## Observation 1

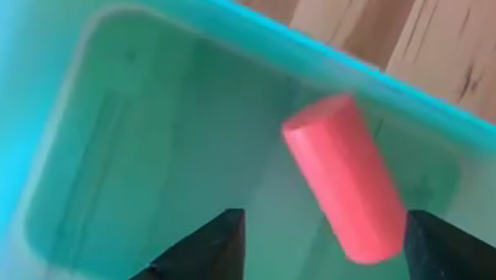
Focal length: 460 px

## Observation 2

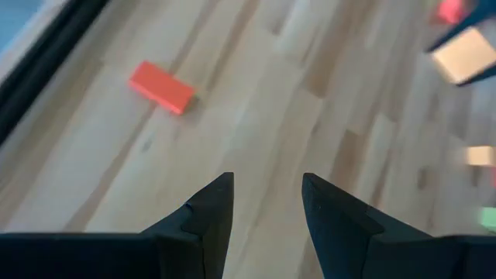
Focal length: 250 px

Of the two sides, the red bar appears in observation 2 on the left.
